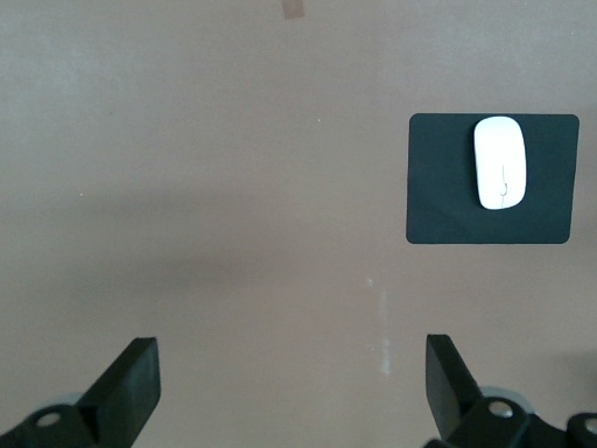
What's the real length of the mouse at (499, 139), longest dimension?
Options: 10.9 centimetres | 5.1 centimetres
10.9 centimetres

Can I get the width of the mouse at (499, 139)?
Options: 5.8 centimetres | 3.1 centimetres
5.8 centimetres

